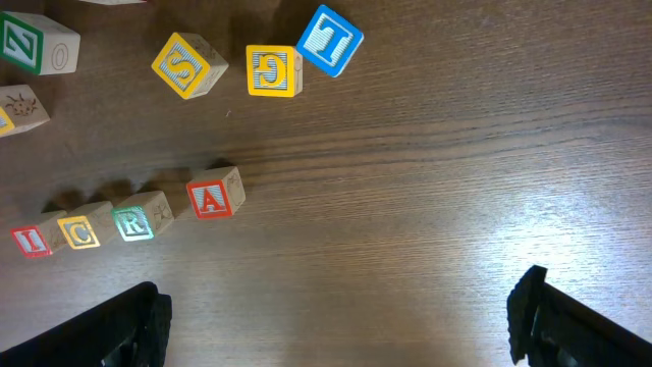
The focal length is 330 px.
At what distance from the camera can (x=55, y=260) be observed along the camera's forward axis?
333 mm

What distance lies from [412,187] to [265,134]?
0.121 m

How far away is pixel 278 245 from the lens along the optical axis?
29.2 centimetres

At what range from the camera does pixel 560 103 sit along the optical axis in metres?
0.221

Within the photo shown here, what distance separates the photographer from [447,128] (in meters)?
0.236

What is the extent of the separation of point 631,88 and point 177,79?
0.972ft

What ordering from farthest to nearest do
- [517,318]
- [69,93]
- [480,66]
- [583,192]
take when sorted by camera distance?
[69,93]
[583,192]
[480,66]
[517,318]

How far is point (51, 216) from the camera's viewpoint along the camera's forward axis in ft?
0.972

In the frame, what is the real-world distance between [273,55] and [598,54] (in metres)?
0.206

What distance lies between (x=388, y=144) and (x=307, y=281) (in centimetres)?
14.7

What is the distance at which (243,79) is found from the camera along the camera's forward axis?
0.792ft

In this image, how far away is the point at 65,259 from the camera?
13.01 inches

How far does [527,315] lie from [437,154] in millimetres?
171

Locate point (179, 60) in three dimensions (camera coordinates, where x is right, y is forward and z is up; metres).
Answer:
(-0.093, 0.213, 0.079)

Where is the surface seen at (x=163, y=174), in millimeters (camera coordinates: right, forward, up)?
(-135, 280, 6)

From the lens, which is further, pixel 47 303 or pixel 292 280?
pixel 47 303

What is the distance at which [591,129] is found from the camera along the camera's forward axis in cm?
22.5

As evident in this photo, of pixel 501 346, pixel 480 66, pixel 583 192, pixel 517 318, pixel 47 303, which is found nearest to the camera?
pixel 517 318

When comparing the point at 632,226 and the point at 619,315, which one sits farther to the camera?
the point at 619,315

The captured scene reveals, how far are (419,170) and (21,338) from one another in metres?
0.489

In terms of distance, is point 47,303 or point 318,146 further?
point 47,303

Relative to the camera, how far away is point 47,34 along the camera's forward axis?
223mm

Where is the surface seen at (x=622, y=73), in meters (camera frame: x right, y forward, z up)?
(0.193, 0.211, 0.070)
